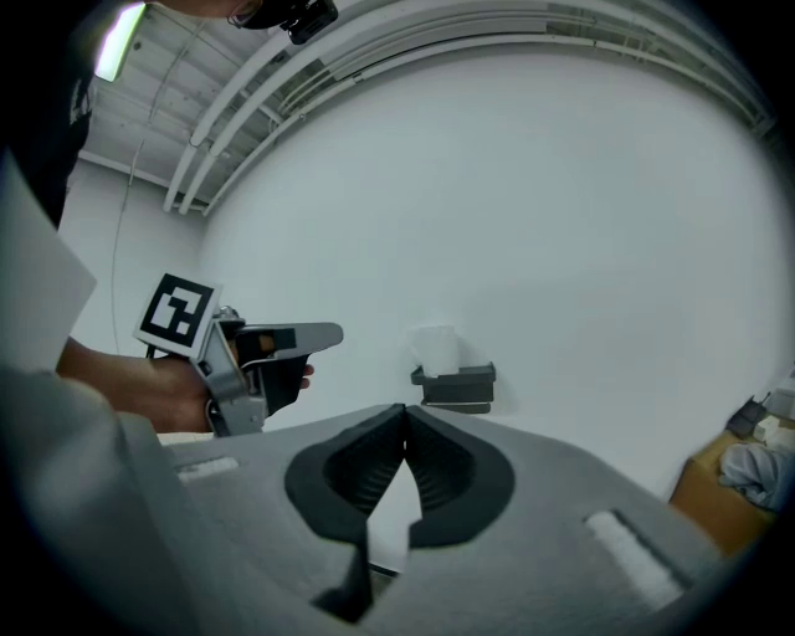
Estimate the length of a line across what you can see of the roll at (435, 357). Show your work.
Actual size ≈ 10.7 cm
Edge pixels: (431, 326), (438, 375)
Size in pixels = √((438 − 431)² + (375 − 326)²) = 49 px
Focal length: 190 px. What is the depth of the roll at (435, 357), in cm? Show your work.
Distance = focal length × actual size / size in pixels = 190 × 10.7 / 49 = 41.5 cm
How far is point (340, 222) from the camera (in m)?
0.601
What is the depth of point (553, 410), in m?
0.339
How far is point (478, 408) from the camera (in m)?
0.351
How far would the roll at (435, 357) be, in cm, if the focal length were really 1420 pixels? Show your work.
Distance = focal length × actual size / size in pixels = 1420 × 10.7 / 49 = 310.1 cm
